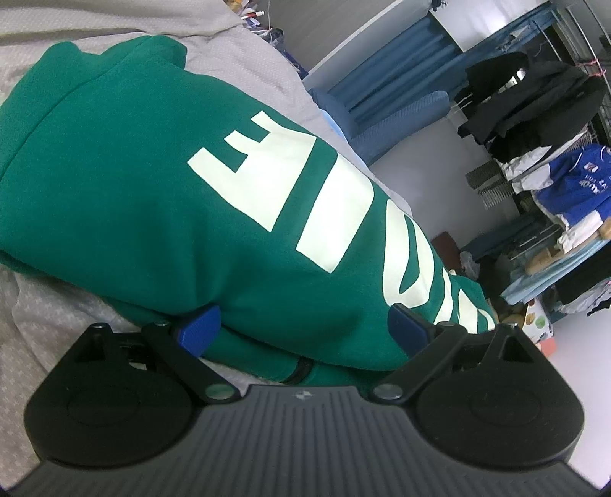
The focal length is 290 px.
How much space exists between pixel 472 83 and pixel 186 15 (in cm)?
175.0

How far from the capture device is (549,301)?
1.50 metres

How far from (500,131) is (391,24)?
85.1 centimetres

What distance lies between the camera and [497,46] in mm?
1354

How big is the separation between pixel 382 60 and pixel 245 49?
177.0 centimetres

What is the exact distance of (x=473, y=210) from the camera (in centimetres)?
222.4

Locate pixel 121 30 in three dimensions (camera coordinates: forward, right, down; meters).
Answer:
(0.241, -0.257, -0.285)

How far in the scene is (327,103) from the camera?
1510 millimetres

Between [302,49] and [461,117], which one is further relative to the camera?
[461,117]

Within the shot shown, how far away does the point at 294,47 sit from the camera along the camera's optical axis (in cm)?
114.9

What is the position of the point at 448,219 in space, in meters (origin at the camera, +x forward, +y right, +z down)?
(2.341, 1.219, -0.196)

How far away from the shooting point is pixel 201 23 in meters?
0.36

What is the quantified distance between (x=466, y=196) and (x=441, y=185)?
0.25 metres

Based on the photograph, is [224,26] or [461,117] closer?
[224,26]

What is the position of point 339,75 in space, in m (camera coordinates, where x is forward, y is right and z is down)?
(1.687, 0.188, -1.109)

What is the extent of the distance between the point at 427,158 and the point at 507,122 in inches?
44.44

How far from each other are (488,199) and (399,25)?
125.3 cm

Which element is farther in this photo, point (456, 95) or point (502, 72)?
point (456, 95)

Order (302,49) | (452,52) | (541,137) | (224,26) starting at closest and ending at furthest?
(224,26) → (541,137) → (302,49) → (452,52)

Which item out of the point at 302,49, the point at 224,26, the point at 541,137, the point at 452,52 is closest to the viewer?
the point at 224,26

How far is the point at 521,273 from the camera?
56.81 inches

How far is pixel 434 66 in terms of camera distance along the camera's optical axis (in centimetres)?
169.0

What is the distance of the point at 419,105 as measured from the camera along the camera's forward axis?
1222 mm
